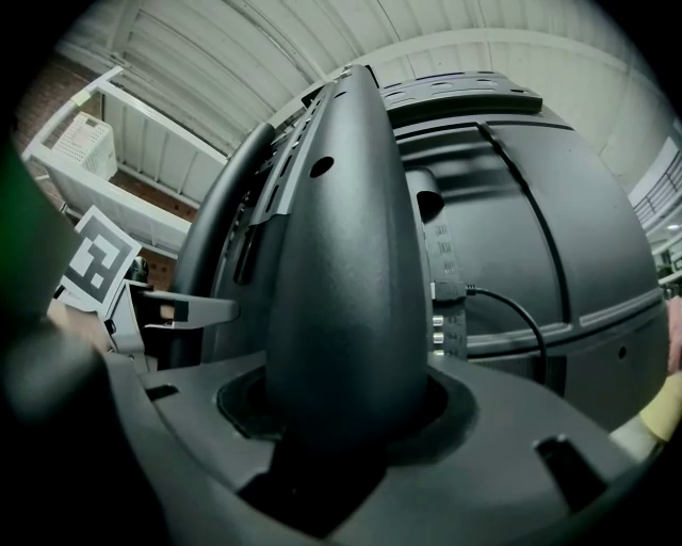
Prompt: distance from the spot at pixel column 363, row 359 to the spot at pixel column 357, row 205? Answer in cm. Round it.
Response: 7 cm.

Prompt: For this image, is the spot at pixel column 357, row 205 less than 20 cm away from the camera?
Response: Yep.

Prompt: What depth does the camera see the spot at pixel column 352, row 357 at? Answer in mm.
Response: 62 mm.

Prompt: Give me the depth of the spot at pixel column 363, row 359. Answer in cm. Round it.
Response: 6 cm.

